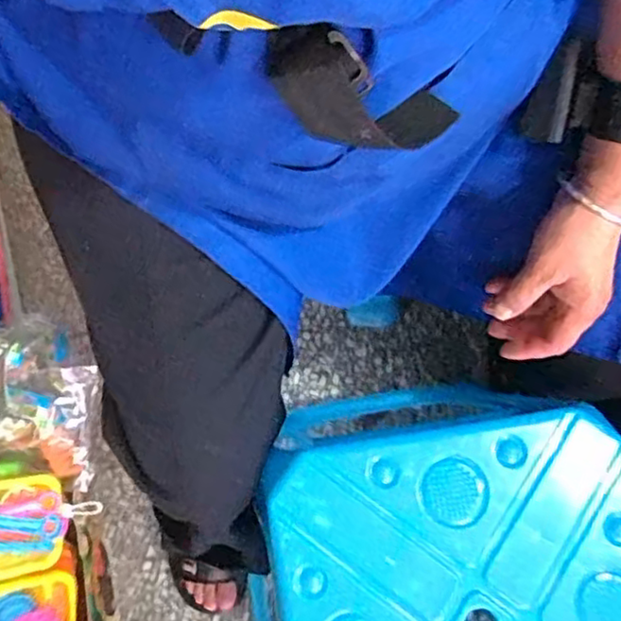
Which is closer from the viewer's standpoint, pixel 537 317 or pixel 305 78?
pixel 305 78

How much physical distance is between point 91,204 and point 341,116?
245 millimetres

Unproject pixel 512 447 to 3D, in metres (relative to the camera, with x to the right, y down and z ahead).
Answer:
(0.156, 0.105, 0.532)

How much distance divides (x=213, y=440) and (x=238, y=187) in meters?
0.185

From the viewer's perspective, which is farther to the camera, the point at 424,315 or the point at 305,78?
the point at 424,315

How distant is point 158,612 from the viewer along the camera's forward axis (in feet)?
3.071

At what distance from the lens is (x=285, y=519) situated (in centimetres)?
51.1

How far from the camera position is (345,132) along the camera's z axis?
29.3 centimetres

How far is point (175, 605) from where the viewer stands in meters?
0.938

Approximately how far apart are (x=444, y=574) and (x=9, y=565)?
42.3cm

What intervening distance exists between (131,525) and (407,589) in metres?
0.561

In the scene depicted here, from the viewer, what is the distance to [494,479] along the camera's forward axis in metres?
0.525

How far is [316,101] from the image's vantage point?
0.935 ft

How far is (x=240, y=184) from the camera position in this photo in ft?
1.317

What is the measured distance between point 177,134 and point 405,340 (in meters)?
0.702

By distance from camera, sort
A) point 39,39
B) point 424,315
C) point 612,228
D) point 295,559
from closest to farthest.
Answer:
point 39,39, point 612,228, point 295,559, point 424,315

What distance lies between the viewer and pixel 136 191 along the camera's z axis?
43.5 centimetres

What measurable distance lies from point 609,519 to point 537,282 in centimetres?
19.8

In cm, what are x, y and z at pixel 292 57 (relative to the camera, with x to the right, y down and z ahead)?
(-0.8, -11.0, 28.2)

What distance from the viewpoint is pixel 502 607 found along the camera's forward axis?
0.510m

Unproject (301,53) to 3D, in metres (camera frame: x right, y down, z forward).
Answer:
(-0.004, -0.111, 0.280)

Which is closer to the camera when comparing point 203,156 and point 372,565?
point 203,156

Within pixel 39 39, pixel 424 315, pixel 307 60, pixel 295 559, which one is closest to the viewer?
pixel 307 60
